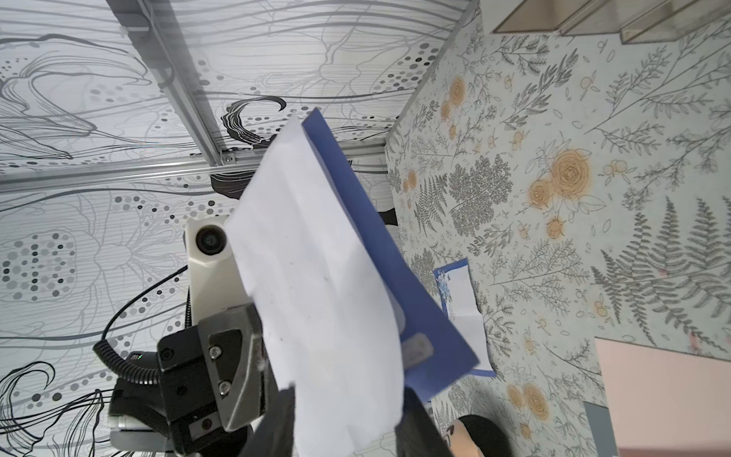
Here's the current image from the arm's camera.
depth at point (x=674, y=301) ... 25.5 cm
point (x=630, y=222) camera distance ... 27.8 cm
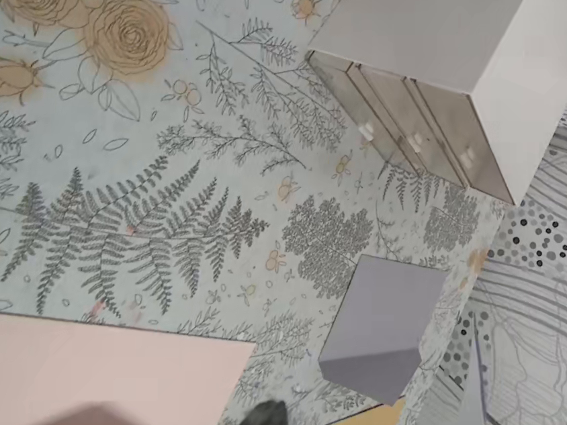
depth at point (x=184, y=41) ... 29.0 cm
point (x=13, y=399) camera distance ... 31.6 cm
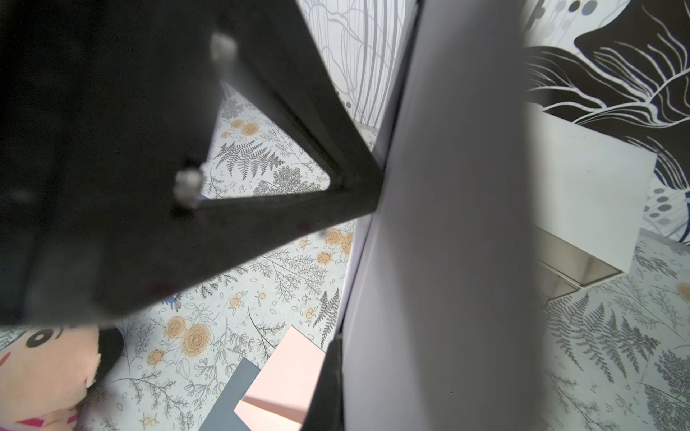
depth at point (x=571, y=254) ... 23.6 cm
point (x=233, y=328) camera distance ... 34.9 cm
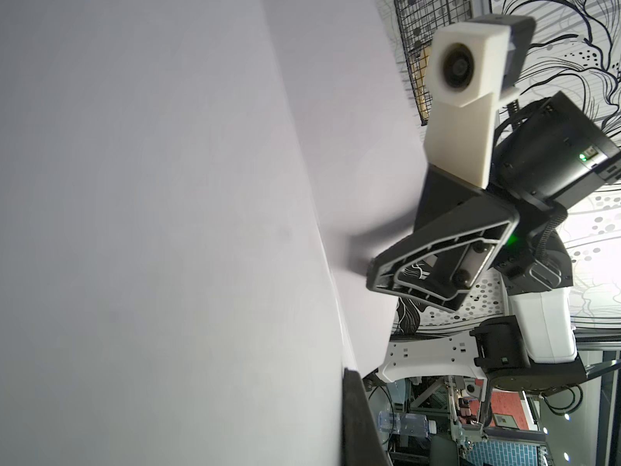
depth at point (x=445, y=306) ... 14.4 cm
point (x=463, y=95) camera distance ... 13.3 cm
